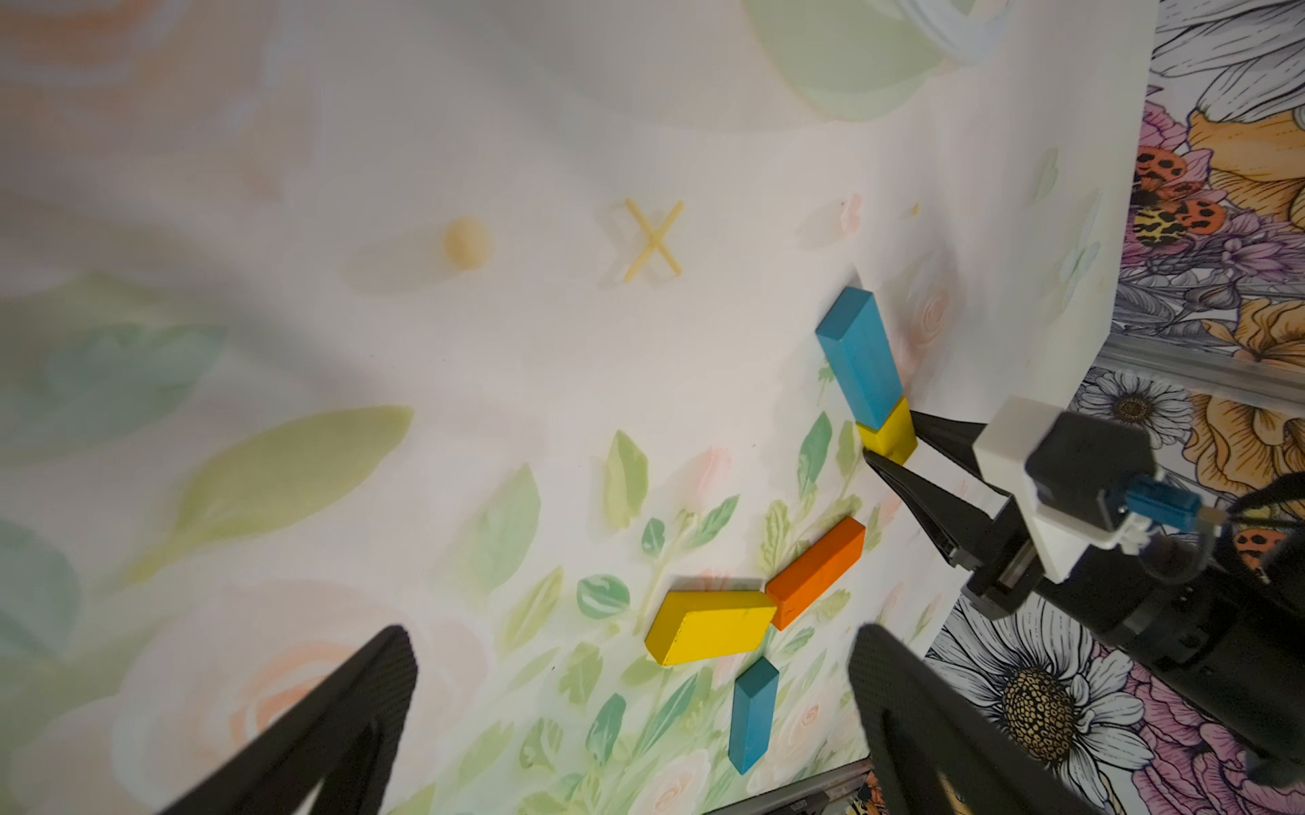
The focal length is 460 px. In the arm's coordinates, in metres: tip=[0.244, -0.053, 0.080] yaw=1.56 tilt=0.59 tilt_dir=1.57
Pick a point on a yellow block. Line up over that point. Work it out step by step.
Yellow block: pixel (709, 623)
Where the gripper would land: (515, 470)
Error right in the image ~ 0.082 m
Error up in the image ~ -0.113 m
Image right, in the arm's axes = (cos(yaw), sin(yaw)) = (cos(1.56), sin(1.56)) = (0.011, 1.000)
Image up, in the arm's axes = (-sin(yaw), cos(yaw)) = (-1.000, 0.011)
Move = error right * image right + error up * image up = 0.082 * (0.011, 1.000) + (-0.113) * (-1.000, 0.011) = (0.114, 0.081) m
Goal = tip + move = (0.244, -0.053) + (0.114, 0.081) = (0.358, 0.028) m
Distance to move = sqrt(0.114**2 + 0.081**2) = 0.140 m
Lined up already (within 0.02 m)? 0.140 >= 0.02, so no
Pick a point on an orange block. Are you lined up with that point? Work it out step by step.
Orange block: pixel (813, 572)
Where the gripper would land: (515, 470)
Error right in the image ~ 0.171 m
Error up in the image ~ -0.134 m
Image right, in the arm's axes = (cos(yaw), sin(yaw)) = (cos(1.56), sin(1.56)) = (0.011, 1.000)
Image up, in the arm's axes = (-sin(yaw), cos(yaw)) = (-1.000, 0.011)
Move = error right * image right + error up * image up = 0.171 * (0.011, 1.000) + (-0.134) * (-1.000, 0.011) = (0.136, 0.170) m
Goal = tip + move = (0.244, -0.053) + (0.136, 0.170) = (0.380, 0.117) m
Distance to move = sqrt(0.136**2 + 0.170**2) = 0.218 m
Lined up (within 0.02 m)? 0.218 >= 0.02, so no
